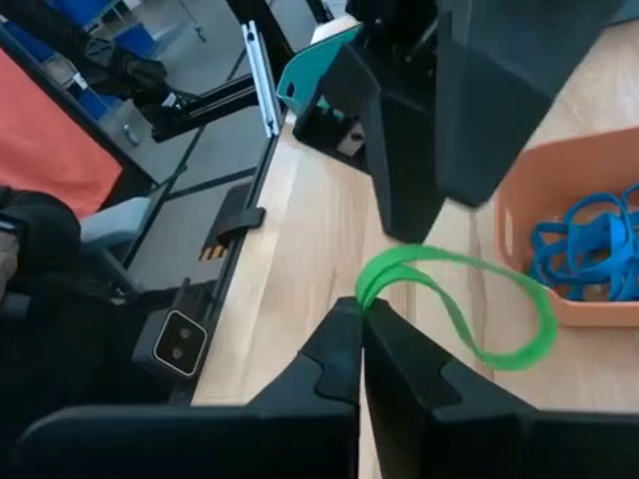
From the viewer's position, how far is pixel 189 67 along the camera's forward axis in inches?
147.04

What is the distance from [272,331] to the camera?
1.154ft

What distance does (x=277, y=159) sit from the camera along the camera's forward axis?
52.5 cm

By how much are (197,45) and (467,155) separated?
4479mm

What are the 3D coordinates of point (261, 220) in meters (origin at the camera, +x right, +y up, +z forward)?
(-0.060, 0.020, 0.454)

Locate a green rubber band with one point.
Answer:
(463, 319)

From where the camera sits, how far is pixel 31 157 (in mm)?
1950

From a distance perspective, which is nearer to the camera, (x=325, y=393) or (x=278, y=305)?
(x=325, y=393)

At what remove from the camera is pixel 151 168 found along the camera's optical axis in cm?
286.6

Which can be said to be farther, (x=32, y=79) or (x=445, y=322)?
(x=32, y=79)

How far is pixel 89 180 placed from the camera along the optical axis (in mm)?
2203

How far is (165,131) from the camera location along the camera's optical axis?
0.732 meters

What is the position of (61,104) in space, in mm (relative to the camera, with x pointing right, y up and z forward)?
(-1298, 681, 2180)

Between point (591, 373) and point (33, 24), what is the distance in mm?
851

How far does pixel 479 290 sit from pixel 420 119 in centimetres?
17.7

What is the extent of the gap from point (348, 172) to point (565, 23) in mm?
330

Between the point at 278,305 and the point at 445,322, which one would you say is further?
the point at 278,305

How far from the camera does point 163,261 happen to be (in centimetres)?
206.3
